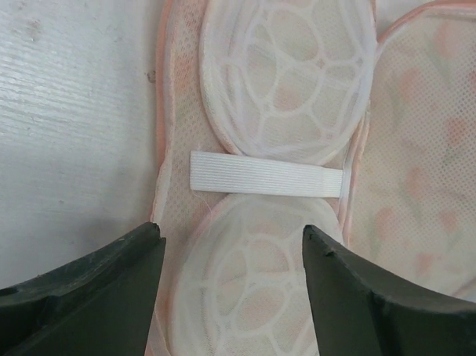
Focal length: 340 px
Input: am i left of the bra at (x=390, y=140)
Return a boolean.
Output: True
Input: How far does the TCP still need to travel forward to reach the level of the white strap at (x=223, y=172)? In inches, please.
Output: About 2.2 in.
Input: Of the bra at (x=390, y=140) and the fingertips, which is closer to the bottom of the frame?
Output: The fingertips are closer to the bottom edge than the bra at (x=390, y=140).
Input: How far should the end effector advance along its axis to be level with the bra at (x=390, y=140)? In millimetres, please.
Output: Still 137 mm.
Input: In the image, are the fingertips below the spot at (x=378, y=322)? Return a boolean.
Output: False.
